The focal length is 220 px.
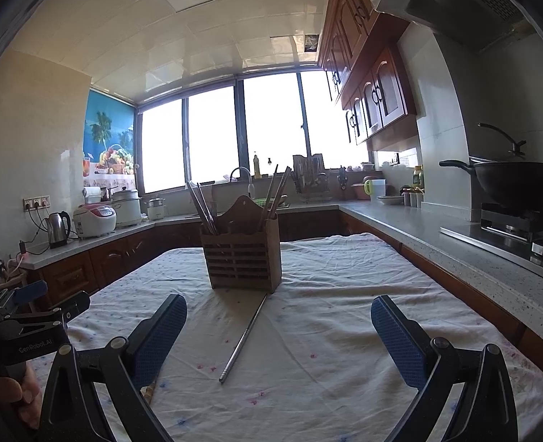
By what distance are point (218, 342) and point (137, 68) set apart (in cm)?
236.1

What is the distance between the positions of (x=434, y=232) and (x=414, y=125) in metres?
0.812

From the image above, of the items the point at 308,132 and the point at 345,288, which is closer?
the point at 345,288

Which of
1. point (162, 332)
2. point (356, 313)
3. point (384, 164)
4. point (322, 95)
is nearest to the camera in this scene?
point (162, 332)

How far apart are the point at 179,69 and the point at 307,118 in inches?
57.27

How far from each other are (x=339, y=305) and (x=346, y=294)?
0.035 m

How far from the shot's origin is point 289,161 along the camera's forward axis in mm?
2174

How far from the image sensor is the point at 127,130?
2.071 metres

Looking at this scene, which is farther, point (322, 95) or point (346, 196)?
point (322, 95)

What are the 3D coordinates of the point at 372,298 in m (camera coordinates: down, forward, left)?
(0.127, 0.326, -0.167)

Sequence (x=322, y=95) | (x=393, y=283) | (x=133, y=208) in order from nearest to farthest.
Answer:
(x=393, y=283) < (x=133, y=208) < (x=322, y=95)

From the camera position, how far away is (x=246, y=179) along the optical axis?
6.699 ft

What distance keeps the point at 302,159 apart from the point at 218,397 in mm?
1778

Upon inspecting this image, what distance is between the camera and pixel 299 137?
2.143 m

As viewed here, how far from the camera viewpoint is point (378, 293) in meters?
0.337

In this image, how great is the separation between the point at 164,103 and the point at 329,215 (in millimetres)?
2301

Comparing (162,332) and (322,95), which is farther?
(322,95)

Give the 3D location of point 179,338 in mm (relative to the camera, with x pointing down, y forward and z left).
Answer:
(166, 266, 133)

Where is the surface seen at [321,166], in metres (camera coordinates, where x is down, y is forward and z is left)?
(-0.461, 1.806, -0.420)

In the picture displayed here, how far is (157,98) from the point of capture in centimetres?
218.1

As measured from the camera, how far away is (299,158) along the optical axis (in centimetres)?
191.3

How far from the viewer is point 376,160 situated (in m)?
1.997

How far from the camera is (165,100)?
2182 mm
